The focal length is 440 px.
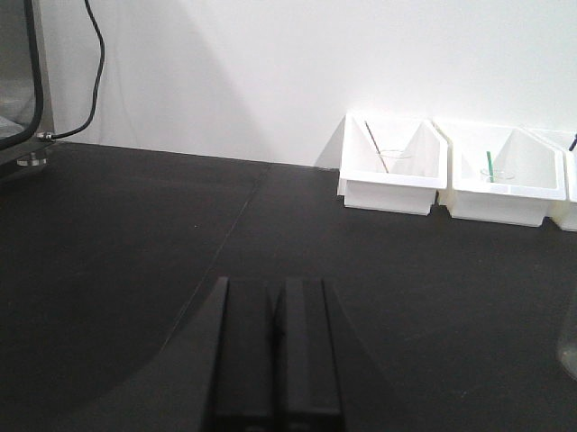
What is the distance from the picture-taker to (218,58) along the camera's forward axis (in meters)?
0.845

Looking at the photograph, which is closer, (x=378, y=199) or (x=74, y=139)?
(x=378, y=199)

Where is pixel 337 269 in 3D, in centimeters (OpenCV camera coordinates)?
(7.0, 8.6, 52.1)

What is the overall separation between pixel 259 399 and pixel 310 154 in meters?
0.826

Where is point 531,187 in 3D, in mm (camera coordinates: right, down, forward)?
(364, -12, 647)

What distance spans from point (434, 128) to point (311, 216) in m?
0.285

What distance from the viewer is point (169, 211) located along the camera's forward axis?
25.36 inches

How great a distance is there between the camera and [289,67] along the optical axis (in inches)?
32.97

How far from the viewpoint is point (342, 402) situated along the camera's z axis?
7.1 cm

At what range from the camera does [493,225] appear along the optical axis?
666 mm

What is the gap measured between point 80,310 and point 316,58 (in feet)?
1.971

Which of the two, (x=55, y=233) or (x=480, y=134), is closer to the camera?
(x=55, y=233)

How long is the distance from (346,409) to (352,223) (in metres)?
0.585

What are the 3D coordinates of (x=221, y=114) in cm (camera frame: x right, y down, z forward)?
(-11.1, -16.0, 88.0)

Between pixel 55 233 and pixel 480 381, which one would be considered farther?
pixel 55 233

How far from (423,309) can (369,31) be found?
1.763 feet

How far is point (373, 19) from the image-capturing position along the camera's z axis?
31.28 inches

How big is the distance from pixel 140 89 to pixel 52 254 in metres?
0.457

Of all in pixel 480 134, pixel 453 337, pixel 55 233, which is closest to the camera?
pixel 453 337

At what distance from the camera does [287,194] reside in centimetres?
73.8

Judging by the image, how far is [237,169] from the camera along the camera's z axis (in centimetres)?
84.3

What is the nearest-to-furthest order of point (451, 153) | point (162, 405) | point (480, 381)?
1. point (162, 405)
2. point (480, 381)
3. point (451, 153)

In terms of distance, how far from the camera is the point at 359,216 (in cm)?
67.3
